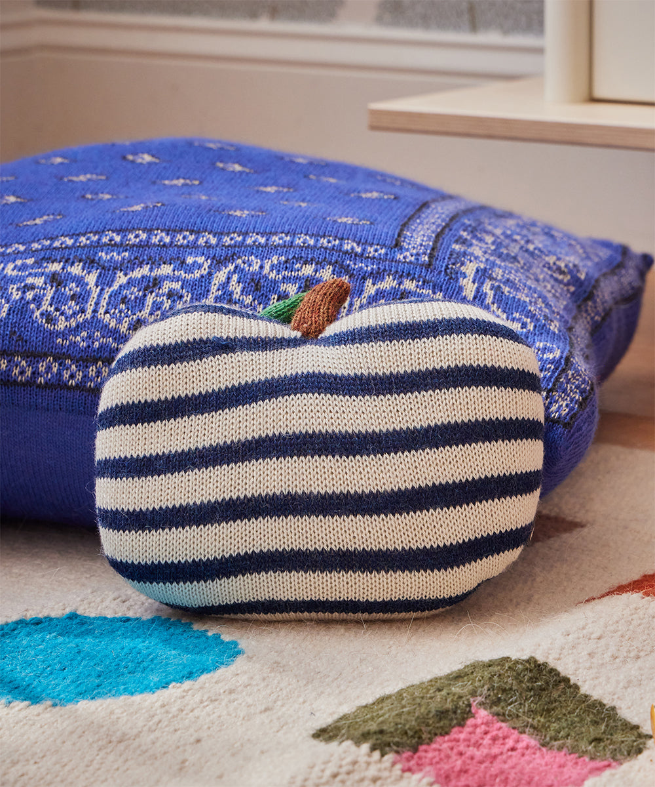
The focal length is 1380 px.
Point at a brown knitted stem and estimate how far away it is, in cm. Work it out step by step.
Pixel: (320, 307)
Edge pixels: (300, 332), (343, 279)
Span in pixels = sqrt((343 - 300)^2 + (332 - 279)^2) = 68 px
True span: about 4.7 cm
Depth = focal length * true span / span in pixels = 1380 * 4.7 / 68 = 95.4 cm
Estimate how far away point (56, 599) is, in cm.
98.4
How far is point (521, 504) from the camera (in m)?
0.915
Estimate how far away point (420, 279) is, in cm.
104.6
